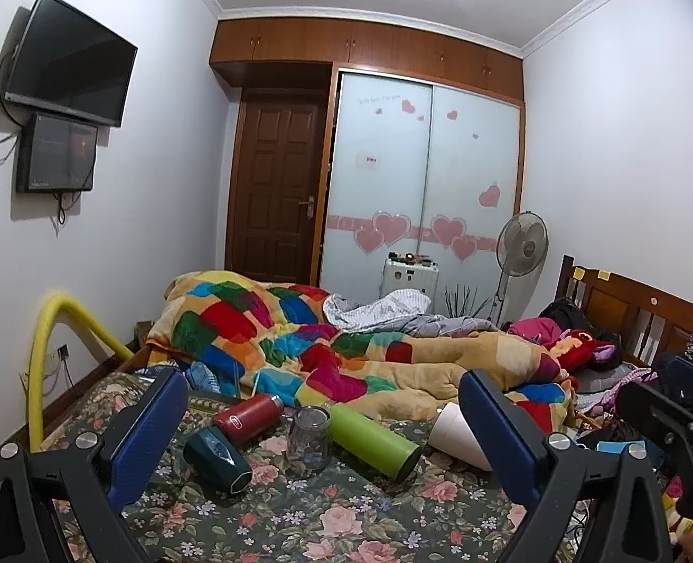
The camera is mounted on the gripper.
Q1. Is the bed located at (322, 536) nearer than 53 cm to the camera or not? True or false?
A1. True

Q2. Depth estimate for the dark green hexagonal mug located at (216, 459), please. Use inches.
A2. Somewhere near 14.2 in.

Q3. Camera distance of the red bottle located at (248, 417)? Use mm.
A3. Roughly 469 mm from the viewpoint.

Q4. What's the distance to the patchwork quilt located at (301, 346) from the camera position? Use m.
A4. Roughly 1.019 m from the viewpoint.

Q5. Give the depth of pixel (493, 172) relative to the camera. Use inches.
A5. 88.8 in, roughly.

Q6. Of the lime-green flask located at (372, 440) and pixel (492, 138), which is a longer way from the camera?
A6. I'd go with pixel (492, 138).

